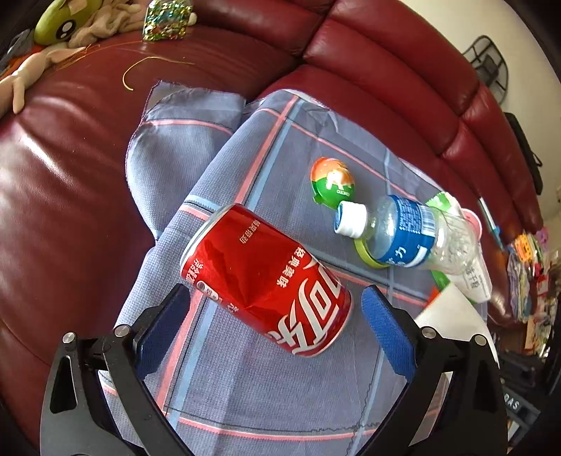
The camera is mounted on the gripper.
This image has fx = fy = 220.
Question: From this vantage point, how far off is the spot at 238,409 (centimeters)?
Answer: 10.8 centimeters.

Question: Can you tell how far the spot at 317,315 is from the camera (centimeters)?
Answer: 10.4 centimeters.

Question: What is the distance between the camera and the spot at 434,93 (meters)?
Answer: 0.566 meters.

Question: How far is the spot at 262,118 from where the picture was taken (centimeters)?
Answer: 23.1 centimeters.

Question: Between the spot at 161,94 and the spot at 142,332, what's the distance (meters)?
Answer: 0.301 meters.

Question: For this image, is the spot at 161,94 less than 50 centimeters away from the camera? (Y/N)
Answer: Y.

